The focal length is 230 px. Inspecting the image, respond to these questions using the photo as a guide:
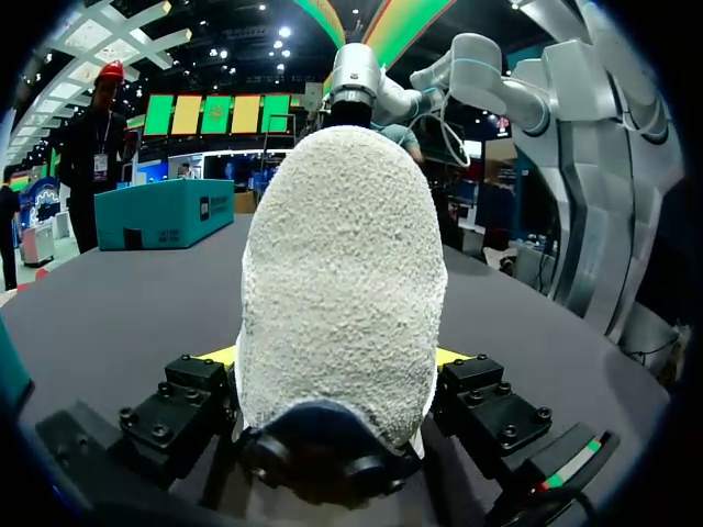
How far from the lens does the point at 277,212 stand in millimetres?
53

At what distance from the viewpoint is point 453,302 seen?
25.3 centimetres

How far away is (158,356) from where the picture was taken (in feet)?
0.40

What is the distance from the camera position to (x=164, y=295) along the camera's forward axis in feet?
0.68

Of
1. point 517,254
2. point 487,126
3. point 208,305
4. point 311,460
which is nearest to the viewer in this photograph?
point 311,460

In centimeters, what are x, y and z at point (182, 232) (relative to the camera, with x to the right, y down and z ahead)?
(-31.8, -6.0, 37.8)

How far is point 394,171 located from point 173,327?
0.21m

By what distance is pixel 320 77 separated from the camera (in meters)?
4.19

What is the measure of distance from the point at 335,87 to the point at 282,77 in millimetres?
5640

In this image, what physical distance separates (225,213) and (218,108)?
543.7cm

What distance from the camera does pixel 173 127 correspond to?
3.74 metres

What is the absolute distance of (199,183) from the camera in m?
0.42

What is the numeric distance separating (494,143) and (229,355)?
4.69 metres

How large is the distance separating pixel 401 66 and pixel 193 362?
5412mm

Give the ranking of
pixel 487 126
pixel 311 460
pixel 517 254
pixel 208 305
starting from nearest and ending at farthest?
pixel 311 460 < pixel 208 305 < pixel 517 254 < pixel 487 126

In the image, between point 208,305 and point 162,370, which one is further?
point 208,305

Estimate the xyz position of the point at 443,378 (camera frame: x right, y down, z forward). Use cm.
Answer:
(3.6, 4.2, 7.1)

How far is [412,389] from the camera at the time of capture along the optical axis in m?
0.05

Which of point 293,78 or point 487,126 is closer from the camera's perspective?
point 487,126

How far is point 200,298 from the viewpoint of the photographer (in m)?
0.22

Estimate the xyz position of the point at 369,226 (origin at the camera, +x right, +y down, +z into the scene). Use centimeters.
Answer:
(0.6, -0.8, 5.3)

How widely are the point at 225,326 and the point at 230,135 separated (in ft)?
18.17

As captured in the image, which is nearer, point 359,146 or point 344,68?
point 359,146
